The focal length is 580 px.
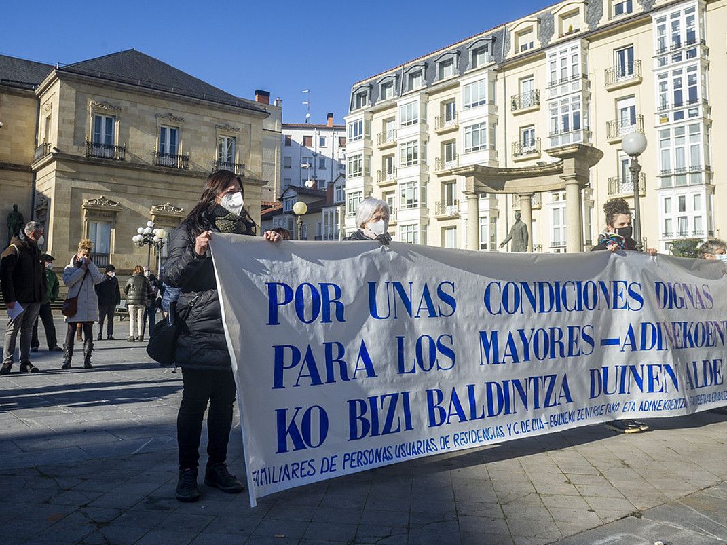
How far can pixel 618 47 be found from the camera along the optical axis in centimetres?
3478

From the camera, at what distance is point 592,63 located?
3577cm

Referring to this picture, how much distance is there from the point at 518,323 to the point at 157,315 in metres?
14.5

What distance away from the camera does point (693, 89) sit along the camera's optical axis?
31810 mm

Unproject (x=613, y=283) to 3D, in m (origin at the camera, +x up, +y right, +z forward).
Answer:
(-0.10, 2.23, 5.39)

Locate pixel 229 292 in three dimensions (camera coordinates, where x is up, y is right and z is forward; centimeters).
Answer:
(-12, -77, 332)

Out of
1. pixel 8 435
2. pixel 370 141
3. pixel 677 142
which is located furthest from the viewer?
pixel 370 141

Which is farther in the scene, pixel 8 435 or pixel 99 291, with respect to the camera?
pixel 99 291

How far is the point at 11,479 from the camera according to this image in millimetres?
3596

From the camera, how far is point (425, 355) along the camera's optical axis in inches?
160

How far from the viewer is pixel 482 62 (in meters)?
41.8

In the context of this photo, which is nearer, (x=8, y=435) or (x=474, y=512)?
(x=474, y=512)

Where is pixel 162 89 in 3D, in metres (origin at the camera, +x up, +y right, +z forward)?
(11.29, -12.43, 35.30)

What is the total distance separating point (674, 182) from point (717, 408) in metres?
29.3

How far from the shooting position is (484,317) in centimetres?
446

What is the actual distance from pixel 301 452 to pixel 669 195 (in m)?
33.8

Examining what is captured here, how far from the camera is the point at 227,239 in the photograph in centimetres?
341

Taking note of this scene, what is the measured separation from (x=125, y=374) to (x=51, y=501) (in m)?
5.53

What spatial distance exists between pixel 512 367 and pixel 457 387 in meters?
0.59

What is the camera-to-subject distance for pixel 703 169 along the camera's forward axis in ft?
102

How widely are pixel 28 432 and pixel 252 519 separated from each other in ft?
9.25

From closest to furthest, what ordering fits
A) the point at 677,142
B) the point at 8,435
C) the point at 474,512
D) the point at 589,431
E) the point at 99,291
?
the point at 474,512 < the point at 8,435 < the point at 589,431 < the point at 99,291 < the point at 677,142

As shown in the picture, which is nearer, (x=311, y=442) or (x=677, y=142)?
(x=311, y=442)
